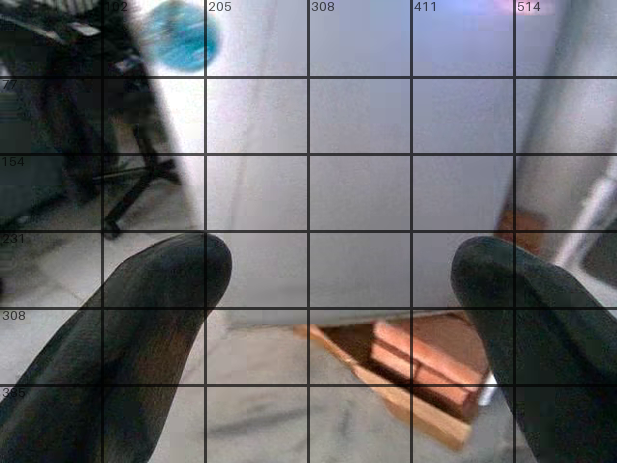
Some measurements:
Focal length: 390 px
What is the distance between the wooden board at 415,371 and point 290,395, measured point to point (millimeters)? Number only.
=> 269
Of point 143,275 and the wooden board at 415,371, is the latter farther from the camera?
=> yes
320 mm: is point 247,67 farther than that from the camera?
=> yes
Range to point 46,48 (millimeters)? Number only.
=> 906
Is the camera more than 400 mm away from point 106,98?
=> yes
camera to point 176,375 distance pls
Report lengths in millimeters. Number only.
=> 82
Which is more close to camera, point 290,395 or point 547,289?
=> point 547,289
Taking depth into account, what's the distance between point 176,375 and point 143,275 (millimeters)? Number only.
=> 25
